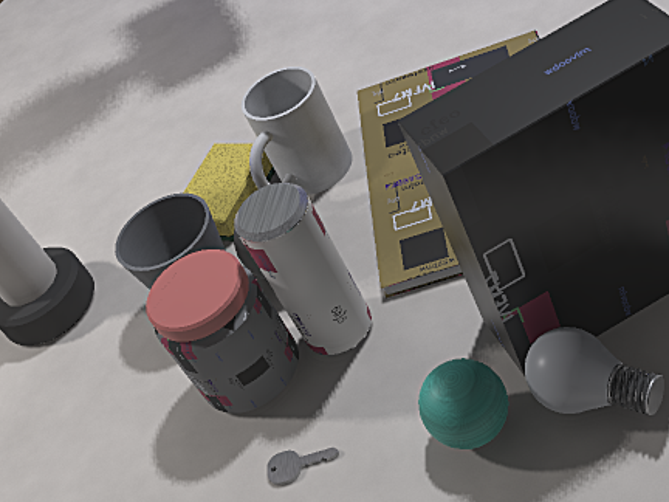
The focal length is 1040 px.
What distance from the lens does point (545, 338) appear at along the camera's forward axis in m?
0.639

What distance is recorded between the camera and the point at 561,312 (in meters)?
0.660

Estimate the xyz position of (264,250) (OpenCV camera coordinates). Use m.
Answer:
(-0.046, -0.001, 0.681)

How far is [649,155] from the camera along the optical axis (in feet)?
1.990

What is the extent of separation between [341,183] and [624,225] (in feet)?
1.026

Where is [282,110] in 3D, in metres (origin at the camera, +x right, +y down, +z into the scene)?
(-0.045, -0.122, 0.907)

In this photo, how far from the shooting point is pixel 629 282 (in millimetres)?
668

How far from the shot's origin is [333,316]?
28.78 inches

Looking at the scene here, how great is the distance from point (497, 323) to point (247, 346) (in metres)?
0.172

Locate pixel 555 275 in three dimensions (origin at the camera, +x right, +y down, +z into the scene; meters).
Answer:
(0.136, 0.015, 0.637)

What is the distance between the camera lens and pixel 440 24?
0.998 metres

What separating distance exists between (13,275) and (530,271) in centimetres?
44.5

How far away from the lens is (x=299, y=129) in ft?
2.781

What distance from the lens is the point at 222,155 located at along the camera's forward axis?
93.5 cm

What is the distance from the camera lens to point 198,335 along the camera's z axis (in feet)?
2.279
